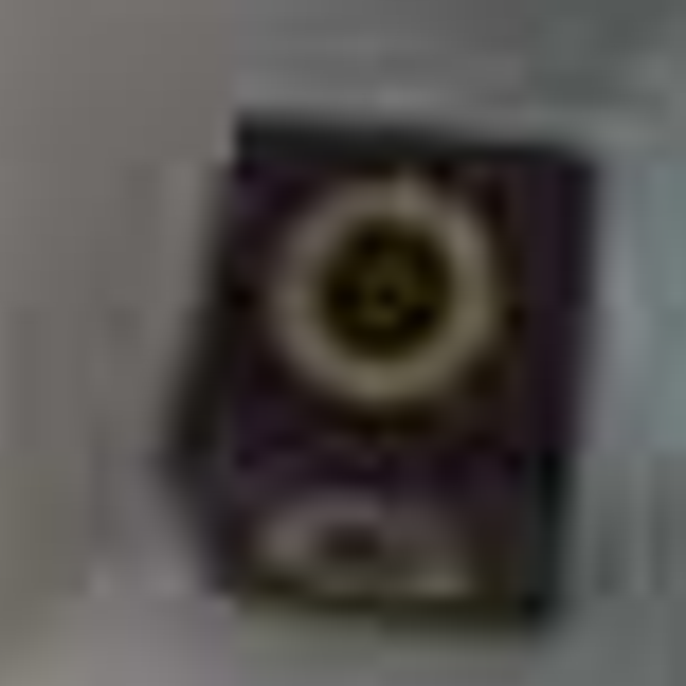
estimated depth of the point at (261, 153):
167 millimetres
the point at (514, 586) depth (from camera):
170 millimetres
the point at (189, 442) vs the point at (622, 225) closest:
The point at (189, 442)
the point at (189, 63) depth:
219 millimetres
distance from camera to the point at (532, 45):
220 millimetres
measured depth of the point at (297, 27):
222 millimetres
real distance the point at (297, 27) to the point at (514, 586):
81 millimetres
